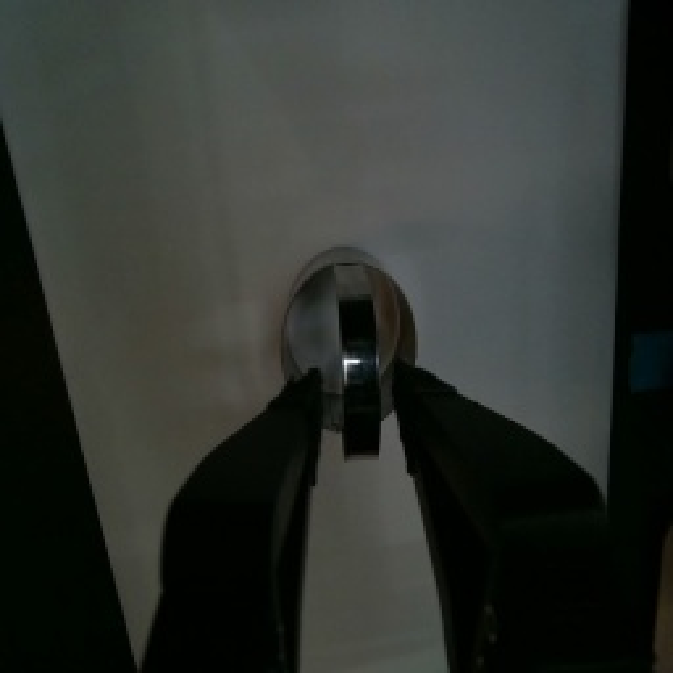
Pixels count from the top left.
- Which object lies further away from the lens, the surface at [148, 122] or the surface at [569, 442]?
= surface at [569, 442]
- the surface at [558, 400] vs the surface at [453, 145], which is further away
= surface at [558, 400]
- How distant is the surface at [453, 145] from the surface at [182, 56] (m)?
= 0.119
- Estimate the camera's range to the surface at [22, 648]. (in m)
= 0.226
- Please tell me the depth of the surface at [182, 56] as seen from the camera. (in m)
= 0.169
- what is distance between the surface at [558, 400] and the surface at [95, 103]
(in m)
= 0.241
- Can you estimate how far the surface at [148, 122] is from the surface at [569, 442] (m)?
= 0.236
